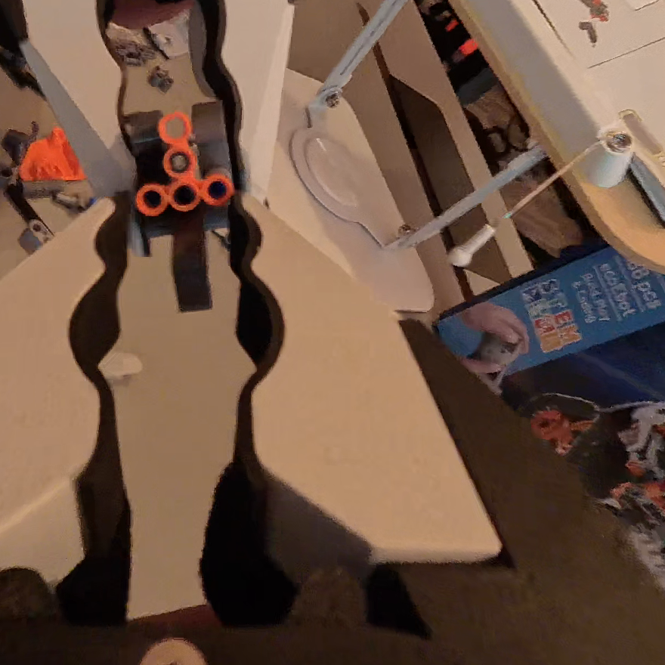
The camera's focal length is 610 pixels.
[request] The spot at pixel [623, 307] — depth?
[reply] 42.4 centimeters.
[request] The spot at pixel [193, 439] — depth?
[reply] 28.4 centimeters.
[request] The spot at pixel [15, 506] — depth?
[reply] 6.2 centimeters.
